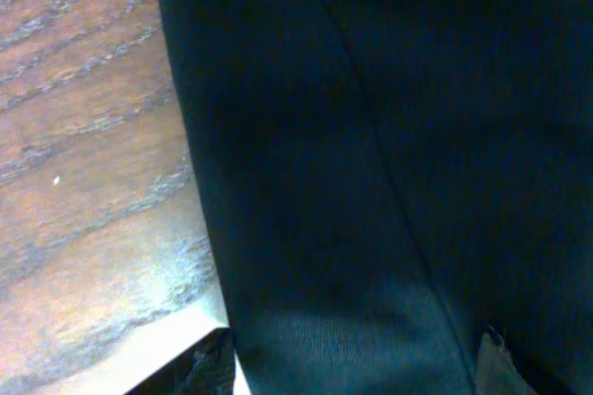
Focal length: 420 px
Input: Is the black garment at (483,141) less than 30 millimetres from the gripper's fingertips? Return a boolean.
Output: False
